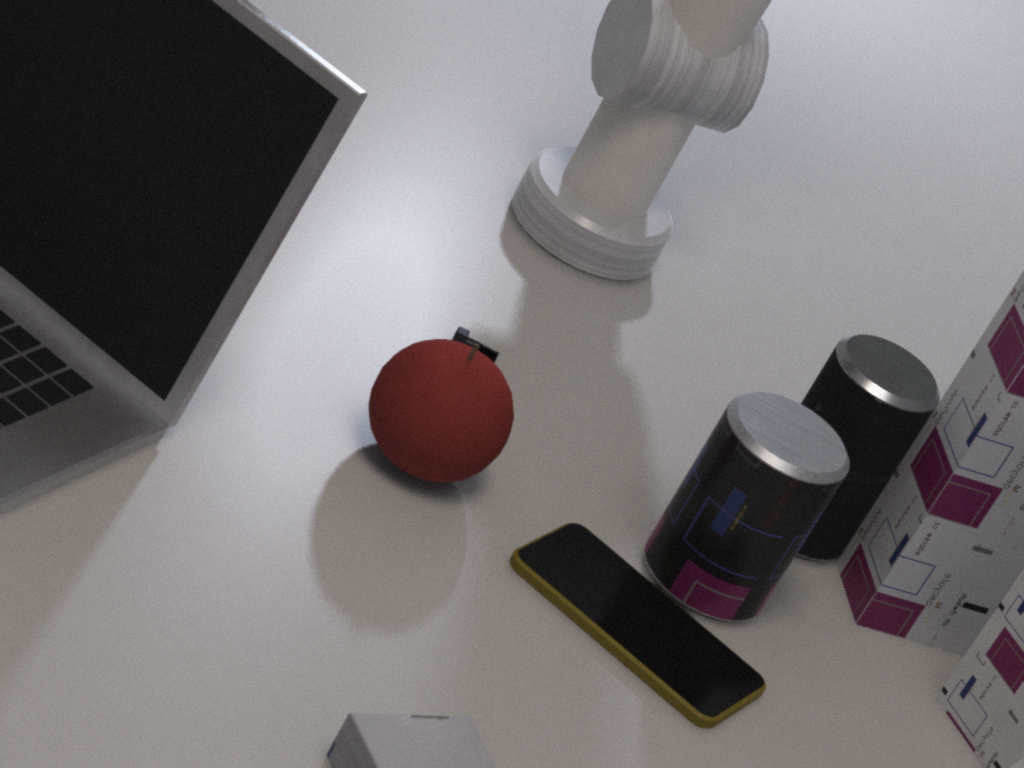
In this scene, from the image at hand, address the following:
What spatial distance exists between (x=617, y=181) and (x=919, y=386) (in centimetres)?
27.4

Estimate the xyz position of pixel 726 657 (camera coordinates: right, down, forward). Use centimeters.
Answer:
(11.5, 14.7, 184.6)

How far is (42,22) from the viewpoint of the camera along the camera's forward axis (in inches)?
70.07

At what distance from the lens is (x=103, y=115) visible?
1772 millimetres

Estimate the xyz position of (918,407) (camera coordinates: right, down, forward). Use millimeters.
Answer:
(227, 13, 1920)

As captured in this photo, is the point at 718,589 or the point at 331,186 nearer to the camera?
the point at 718,589

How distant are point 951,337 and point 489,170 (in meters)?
0.338

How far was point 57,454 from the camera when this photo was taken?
171.8 centimetres

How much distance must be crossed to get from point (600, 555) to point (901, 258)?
21.66 inches

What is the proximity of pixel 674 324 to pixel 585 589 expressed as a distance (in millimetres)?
332

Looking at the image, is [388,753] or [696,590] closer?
[388,753]

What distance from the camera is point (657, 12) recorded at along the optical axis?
2054 millimetres

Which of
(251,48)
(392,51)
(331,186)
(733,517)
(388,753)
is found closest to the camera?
(388,753)

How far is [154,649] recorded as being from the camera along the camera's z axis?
164.9 centimetres

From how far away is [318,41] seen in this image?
7.281 feet

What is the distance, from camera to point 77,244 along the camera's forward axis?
179.0cm

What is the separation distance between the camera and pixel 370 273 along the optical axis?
2017 millimetres
